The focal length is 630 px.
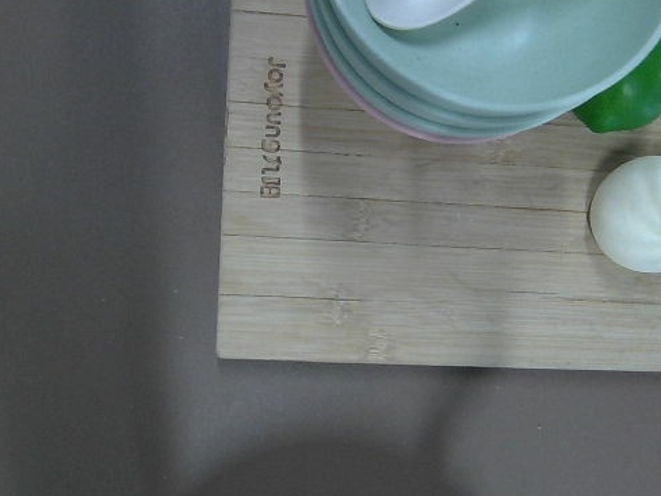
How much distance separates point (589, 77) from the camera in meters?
0.23

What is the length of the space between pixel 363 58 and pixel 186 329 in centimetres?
18.1

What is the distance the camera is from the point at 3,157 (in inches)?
12.60

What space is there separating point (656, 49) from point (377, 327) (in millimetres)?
185

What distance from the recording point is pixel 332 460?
1.136 ft

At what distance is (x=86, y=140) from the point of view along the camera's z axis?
324 mm

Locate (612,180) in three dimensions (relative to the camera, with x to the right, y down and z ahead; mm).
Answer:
(143, -34, 320)

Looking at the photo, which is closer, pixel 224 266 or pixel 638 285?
pixel 224 266

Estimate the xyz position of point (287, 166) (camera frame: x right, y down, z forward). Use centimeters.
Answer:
(-2.2, -4.2, 31.9)

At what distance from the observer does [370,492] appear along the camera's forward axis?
0.35 meters

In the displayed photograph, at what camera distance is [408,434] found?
0.35 metres

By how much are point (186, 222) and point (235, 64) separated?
0.09m

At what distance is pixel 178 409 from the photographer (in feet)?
1.10

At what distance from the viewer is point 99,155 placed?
1.066 feet

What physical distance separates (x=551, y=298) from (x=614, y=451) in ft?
0.34

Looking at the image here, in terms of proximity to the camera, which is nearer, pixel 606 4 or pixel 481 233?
pixel 606 4

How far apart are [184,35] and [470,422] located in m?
0.26

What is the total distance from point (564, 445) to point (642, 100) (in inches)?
7.61

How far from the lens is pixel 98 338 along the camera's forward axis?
0.33m

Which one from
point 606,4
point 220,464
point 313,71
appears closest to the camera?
point 606,4

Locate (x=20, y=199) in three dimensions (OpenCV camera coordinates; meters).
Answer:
(-0.160, -0.025, 0.322)

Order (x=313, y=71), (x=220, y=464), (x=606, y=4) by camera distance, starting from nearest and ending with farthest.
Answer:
(x=606, y=4) < (x=313, y=71) < (x=220, y=464)

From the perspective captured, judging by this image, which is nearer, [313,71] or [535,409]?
[313,71]
